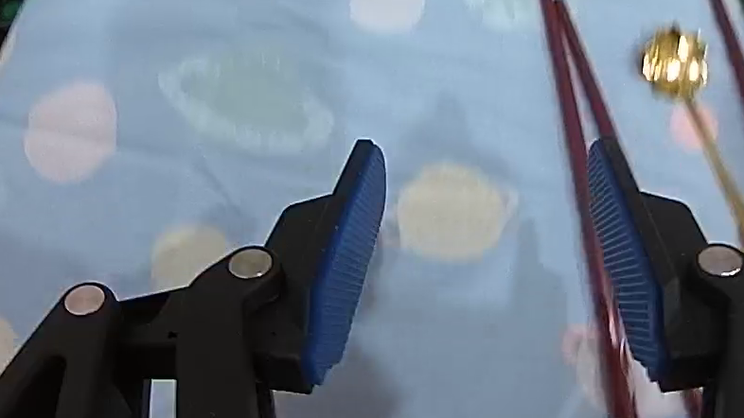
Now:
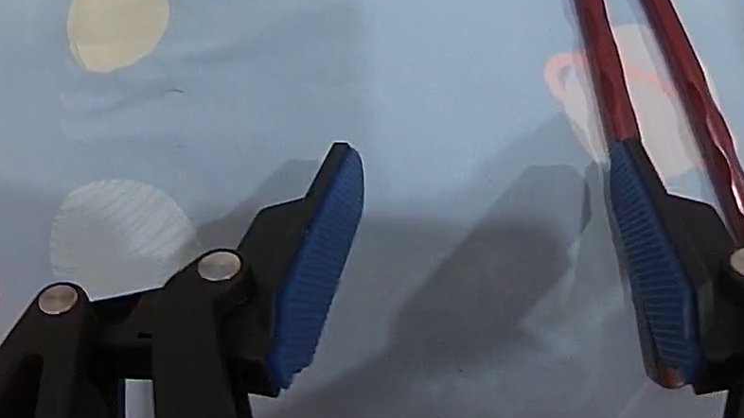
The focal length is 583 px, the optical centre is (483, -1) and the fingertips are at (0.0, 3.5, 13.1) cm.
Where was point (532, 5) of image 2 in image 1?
[554, 281]
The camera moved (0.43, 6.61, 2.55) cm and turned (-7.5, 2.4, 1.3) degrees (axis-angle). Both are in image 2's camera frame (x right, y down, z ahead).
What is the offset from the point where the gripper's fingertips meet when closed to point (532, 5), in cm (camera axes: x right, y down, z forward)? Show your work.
Match in image 1: (554, 281)
Lens distortion: too large to triangulate
Estimated depth ~ 15.4 cm
Right of the camera = (x - centre x) * depth / focal length = (532 - 483) * 15.4 / 583 = 1.3 cm
Down from the camera = (y - centre y) * depth / focal length = (5 - (-1)) * 15.4 / 583 = 0.2 cm
Offset = (right, down, depth) - fingertips = (1.3, 0.2, 15.4) - (0.0, 3.5, 13.1) = (1.3, -3.3, 2.3) cm
Between the fingers? no
